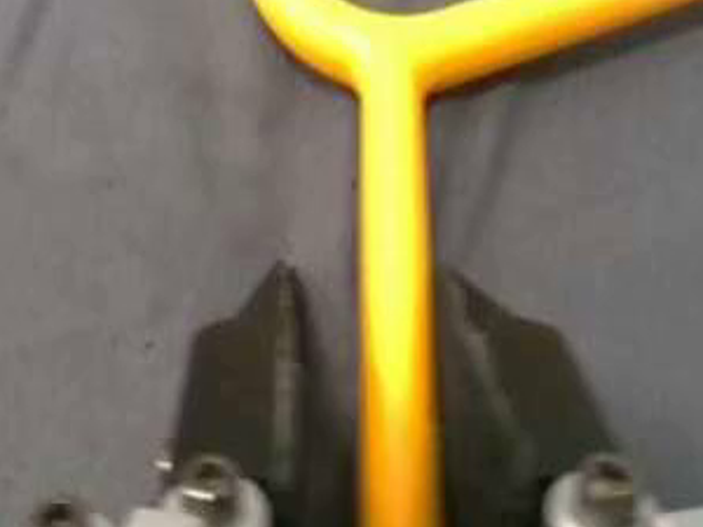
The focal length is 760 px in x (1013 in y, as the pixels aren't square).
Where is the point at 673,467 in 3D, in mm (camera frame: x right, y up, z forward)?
(59, -28, 144)

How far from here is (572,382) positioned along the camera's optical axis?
104mm

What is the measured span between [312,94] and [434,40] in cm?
2.7

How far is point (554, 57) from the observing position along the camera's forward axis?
0.171 meters

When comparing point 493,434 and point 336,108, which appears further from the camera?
point 336,108

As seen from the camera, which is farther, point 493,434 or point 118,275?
point 118,275

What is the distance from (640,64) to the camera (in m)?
0.172

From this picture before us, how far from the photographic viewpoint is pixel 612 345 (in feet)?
0.498

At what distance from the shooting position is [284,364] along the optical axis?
0.108 m

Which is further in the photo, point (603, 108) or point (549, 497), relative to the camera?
point (603, 108)

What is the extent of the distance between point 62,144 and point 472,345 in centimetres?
9.3

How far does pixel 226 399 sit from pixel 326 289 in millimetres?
52

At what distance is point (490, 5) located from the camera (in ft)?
0.530

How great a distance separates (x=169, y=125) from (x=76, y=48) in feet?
0.083

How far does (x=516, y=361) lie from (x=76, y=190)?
9.4 cm

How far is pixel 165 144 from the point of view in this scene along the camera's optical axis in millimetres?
158

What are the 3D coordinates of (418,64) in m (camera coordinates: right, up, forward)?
(0.013, 0.029, 0.156)

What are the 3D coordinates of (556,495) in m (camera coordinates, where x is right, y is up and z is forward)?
(0.023, -0.020, 0.088)

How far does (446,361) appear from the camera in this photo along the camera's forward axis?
4.68 inches

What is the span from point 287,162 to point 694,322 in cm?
8.4

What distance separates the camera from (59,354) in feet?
0.466
